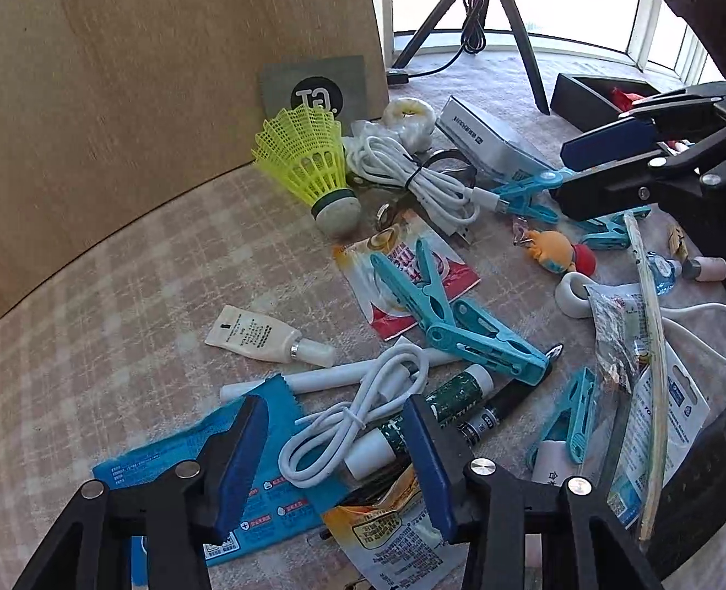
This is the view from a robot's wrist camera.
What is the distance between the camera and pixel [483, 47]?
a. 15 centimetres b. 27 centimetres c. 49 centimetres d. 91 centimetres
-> b
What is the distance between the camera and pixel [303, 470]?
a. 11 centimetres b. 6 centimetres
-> a
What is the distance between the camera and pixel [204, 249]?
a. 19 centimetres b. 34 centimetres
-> a
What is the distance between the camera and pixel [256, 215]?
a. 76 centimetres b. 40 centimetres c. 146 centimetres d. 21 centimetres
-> d
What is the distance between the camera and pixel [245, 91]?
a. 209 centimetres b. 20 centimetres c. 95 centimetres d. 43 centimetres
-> b
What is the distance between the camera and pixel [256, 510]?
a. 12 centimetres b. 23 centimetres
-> a
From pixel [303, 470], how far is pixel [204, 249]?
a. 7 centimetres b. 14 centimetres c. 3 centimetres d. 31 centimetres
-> b
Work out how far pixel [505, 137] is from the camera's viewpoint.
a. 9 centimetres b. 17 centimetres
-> b
